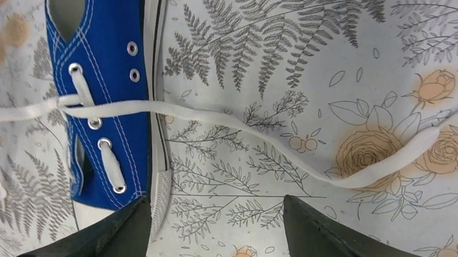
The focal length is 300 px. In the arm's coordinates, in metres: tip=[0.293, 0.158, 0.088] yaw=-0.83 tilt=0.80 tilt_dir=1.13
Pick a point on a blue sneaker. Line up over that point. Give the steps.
Blue sneaker: pixel (104, 27)
Going straight down, the gripper lands at: (259, 174)
Gap right in the image ≈ -0.085 m
Gap up in the image ≈ 0.098 m
Image right, in the arm's axes = (cos(yaw), sin(yaw)) = (cos(-0.83), sin(-0.83)) = (0.675, -0.738)
Image up, in the arm's axes = (-sin(yaw), cos(yaw)) = (0.738, 0.675)
Move = gap right · image right + gap up · image up = -0.085 · (0.675, -0.738) + 0.098 · (0.738, 0.675) = (0.015, 0.129) m
Target = tip + move = (0.293, 0.158) + (0.015, 0.129) = (0.308, 0.287) m
Distance to move = √(0.015² + 0.129²) = 0.130 m
Lined up before the move (within 0.02 m)? 0.130 ≥ 0.02, so no
